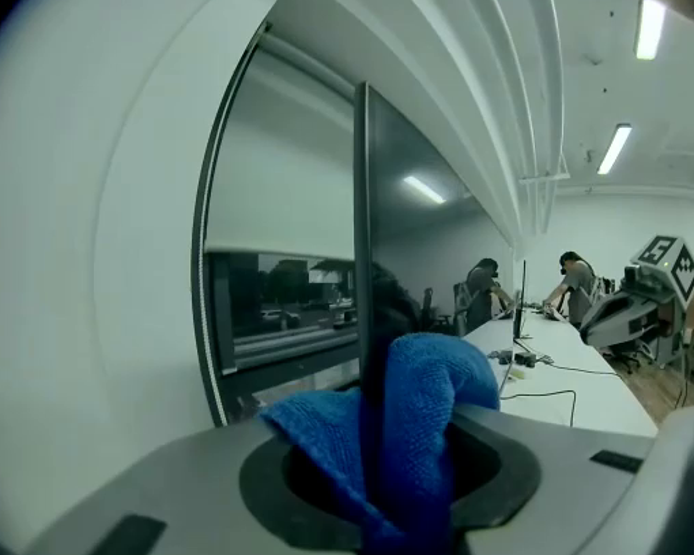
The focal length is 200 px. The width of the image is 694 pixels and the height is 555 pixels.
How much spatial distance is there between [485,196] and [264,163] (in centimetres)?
157.1

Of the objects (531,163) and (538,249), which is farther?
(538,249)

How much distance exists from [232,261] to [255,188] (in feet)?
0.532

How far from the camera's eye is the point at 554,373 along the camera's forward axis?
49.8cm

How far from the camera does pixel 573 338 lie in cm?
81.5

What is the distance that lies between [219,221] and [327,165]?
12.97 inches

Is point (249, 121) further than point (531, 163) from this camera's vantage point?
No

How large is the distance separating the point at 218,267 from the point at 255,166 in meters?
0.228

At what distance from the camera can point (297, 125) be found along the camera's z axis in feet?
1.605

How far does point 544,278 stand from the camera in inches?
109.28

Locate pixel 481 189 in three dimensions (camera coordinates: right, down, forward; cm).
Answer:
(93.2, -65.7, 122.8)

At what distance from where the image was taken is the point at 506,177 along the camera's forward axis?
1.355 m

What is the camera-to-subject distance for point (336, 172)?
0.577 metres

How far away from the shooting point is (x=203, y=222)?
349 mm

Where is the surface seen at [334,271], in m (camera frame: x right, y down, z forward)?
(-0.037, -0.018, 0.594)

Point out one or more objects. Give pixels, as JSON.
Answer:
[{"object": "cloth", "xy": [410, 449]}]

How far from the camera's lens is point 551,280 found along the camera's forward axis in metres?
2.676

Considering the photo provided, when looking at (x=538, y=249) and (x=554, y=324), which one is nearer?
(x=554, y=324)
